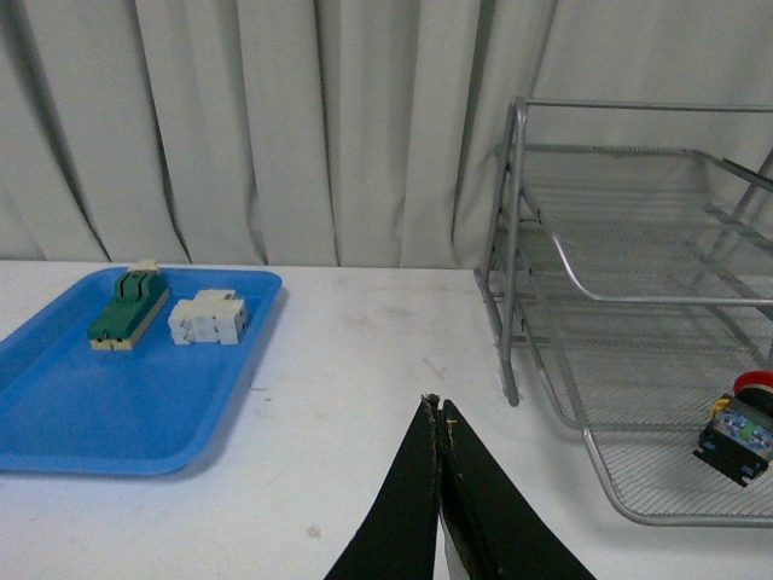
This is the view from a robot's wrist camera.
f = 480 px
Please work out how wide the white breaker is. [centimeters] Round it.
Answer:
8
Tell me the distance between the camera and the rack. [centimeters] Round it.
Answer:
48
